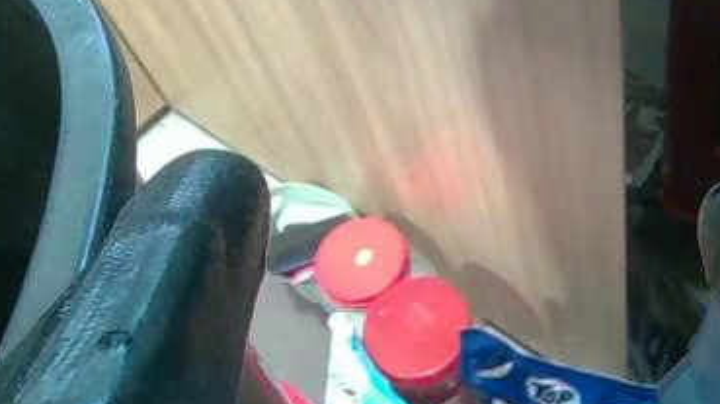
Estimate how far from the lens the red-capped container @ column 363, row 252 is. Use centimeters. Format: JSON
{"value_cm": 90.3}
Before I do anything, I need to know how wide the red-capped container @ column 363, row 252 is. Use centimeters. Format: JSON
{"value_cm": 11.0}
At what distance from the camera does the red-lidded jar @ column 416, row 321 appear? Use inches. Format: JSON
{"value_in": 32.1}
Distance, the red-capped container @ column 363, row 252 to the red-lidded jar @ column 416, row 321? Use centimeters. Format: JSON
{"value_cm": 12.0}
